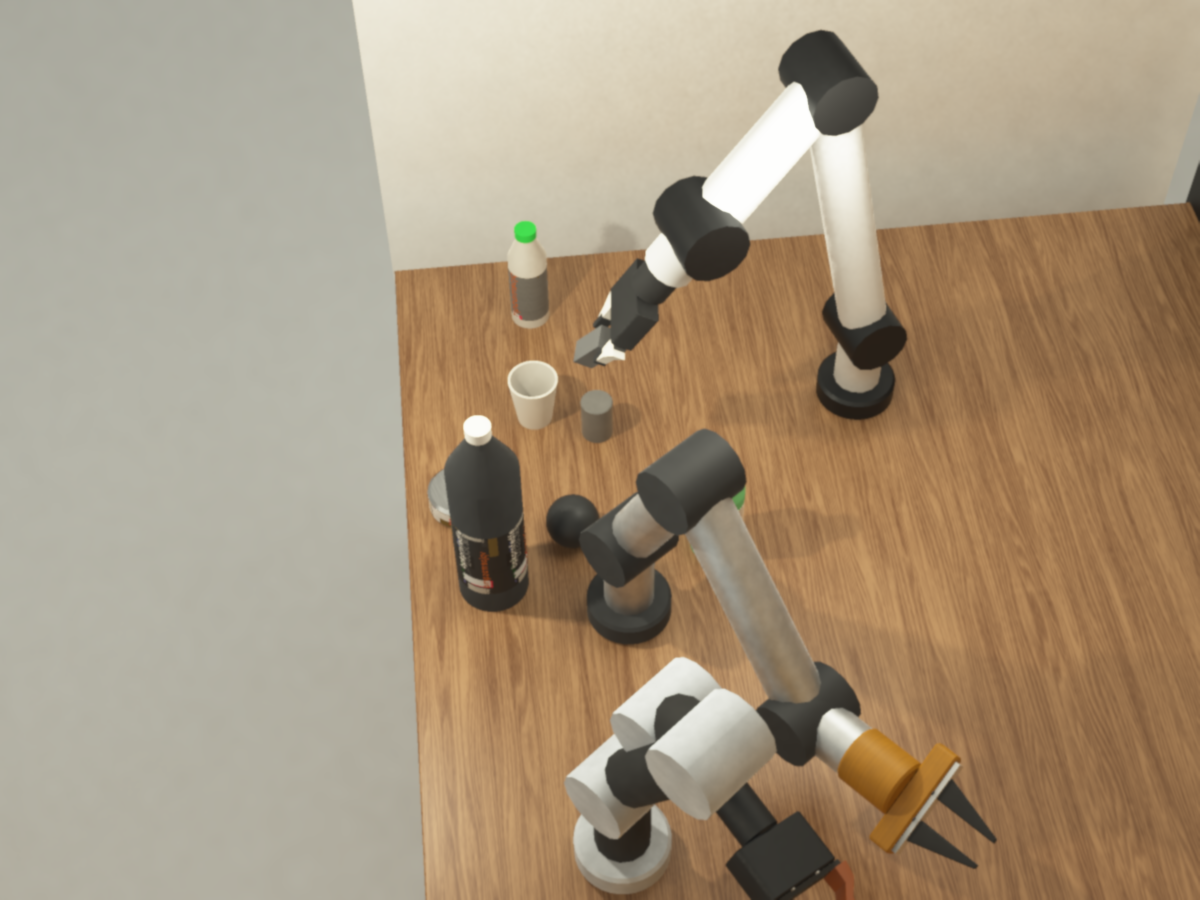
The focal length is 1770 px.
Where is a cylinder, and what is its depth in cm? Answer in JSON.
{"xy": [597, 416], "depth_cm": 231.8}
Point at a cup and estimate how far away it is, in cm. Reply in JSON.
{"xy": [533, 393], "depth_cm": 239.1}
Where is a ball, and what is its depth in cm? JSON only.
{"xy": [570, 519], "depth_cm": 220.7}
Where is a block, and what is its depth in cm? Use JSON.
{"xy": [591, 346], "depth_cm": 211.0}
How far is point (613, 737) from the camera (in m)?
1.873
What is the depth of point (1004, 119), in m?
2.612
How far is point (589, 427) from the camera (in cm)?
234.0
